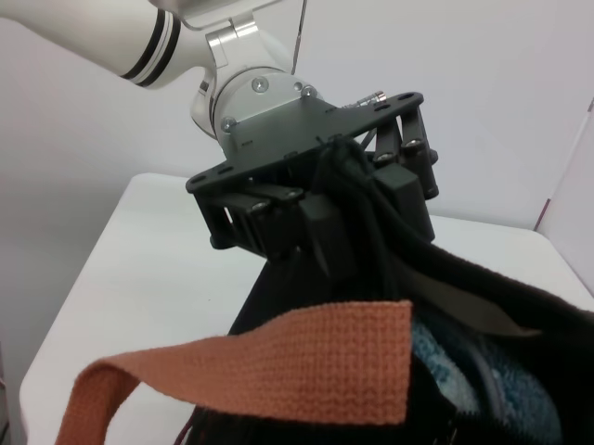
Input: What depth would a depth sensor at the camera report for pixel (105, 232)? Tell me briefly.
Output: The picture puts pixel (105, 232) at a depth of 626 mm.
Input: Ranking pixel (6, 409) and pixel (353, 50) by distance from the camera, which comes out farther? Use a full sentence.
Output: Of pixel (6, 409) and pixel (353, 50), the one farther from the camera is pixel (6, 409).
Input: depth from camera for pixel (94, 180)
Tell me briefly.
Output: Pixel (94, 180) is at a depth of 775 mm.
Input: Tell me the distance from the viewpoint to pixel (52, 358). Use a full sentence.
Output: Seen from the camera, pixel (52, 358) lies at a depth of 457 mm.
